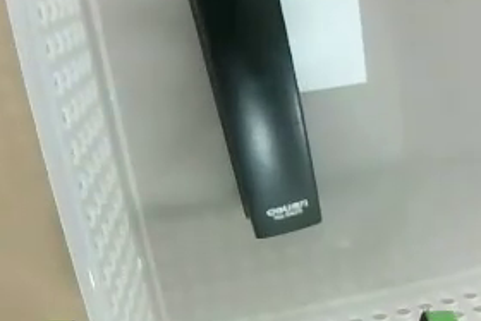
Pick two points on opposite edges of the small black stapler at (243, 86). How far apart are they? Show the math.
Actual size ≈ 2.9 cm
Opposite edges: (214, 94), (294, 74)
Size in the image = √((294 - 214)² + (94 - 74)²) = 82 px
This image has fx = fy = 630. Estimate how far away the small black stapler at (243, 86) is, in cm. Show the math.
Distance = focal length × actual size / size in the image = 630 × 2.9 / 82 = 22.3 cm
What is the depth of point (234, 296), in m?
0.294
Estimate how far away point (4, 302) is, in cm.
28.8
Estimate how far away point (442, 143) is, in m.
0.281
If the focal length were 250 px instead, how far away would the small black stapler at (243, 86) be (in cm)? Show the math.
Distance = focal length × actual size / size in the image = 250 × 2.9 / 82 = 8.8 cm
